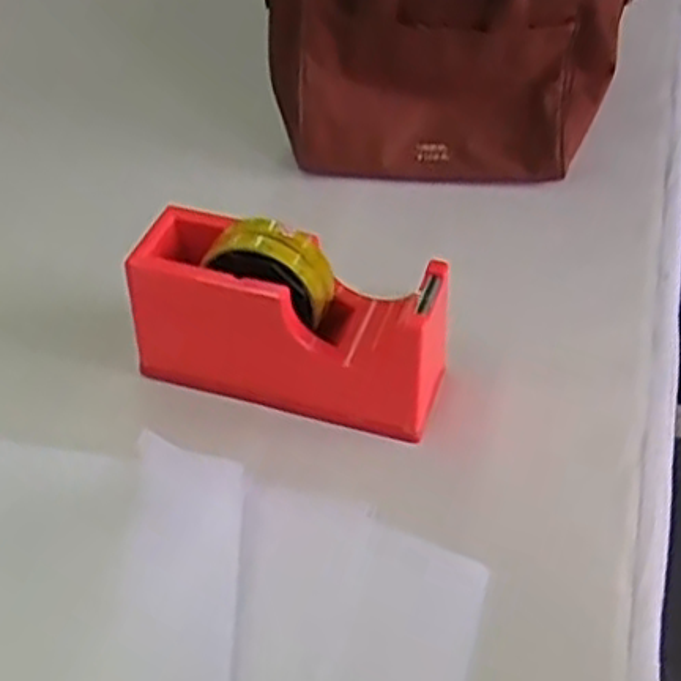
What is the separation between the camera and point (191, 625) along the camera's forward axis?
0.533 m

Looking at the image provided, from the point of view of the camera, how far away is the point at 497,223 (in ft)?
2.882

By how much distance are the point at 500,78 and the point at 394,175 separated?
13.0 cm

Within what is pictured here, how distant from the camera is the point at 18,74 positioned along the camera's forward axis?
1.059 meters

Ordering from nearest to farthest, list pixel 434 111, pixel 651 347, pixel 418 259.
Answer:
pixel 651 347, pixel 434 111, pixel 418 259

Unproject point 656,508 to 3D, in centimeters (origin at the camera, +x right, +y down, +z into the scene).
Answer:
(20.5, 10.8, 62.8)

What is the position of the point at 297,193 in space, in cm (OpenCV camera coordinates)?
(-4.0, -13.7, 90.2)

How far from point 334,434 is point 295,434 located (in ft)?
0.092

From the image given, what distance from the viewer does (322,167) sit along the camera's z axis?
2.872ft

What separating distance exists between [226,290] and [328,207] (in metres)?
0.310

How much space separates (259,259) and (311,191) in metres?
0.293

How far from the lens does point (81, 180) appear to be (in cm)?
98.8

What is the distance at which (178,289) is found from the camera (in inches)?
24.61

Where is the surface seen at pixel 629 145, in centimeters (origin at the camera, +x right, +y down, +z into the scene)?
(26.5, -17.8, 88.4)

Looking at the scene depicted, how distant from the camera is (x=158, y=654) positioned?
1.705 ft

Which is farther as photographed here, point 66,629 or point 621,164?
point 621,164

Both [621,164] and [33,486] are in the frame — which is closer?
[33,486]

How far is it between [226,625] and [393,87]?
491 millimetres

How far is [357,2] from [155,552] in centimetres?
49.7

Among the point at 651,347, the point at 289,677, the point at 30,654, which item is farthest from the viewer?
the point at 651,347

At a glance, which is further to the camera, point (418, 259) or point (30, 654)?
point (418, 259)

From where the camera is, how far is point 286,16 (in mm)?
846

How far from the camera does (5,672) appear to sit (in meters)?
0.620
